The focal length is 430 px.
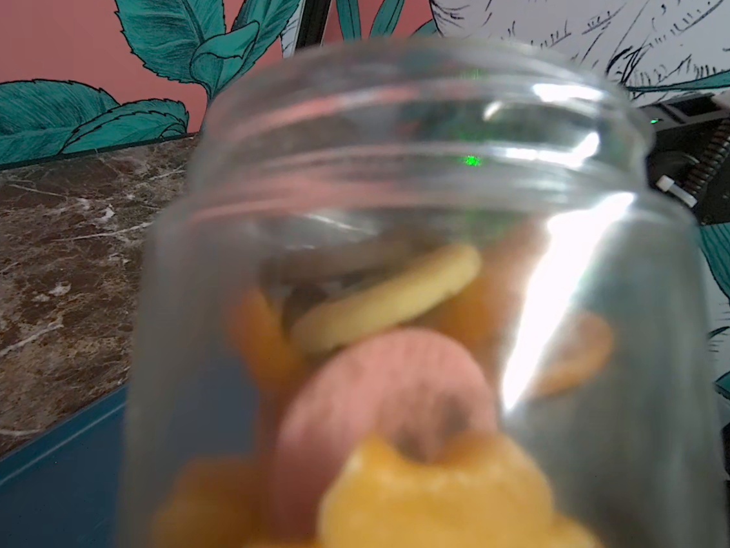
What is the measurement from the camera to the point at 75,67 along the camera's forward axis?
0.523 meters

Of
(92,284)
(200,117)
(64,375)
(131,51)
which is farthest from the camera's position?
(200,117)

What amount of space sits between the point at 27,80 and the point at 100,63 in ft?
0.253

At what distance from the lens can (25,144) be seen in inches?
20.74

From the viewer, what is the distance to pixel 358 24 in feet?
2.358

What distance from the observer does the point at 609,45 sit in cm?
52.5

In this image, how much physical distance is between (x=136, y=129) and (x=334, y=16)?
1.195 feet

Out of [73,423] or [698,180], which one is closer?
[698,180]

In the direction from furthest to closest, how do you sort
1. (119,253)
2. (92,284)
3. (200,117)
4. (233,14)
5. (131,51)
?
1. (200,117)
2. (233,14)
3. (131,51)
4. (119,253)
5. (92,284)

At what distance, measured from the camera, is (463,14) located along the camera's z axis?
0.616 meters

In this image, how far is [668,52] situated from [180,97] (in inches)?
26.17

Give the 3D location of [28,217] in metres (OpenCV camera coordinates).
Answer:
(-0.313, -0.052, 0.446)

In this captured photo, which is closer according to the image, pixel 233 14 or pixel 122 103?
pixel 122 103

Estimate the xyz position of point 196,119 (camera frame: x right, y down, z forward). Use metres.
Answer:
(-0.255, -0.225, 0.693)

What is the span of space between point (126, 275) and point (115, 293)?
0.86 inches

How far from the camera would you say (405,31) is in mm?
677

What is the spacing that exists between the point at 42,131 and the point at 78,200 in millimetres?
120

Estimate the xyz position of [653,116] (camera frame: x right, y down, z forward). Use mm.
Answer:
(170, -87, 232)

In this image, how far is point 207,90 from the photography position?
0.679 m

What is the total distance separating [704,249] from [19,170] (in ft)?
2.719

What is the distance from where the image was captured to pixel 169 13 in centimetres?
57.3

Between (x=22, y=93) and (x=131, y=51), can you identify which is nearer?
(x=22, y=93)

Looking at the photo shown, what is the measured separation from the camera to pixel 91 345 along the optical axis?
0.371m
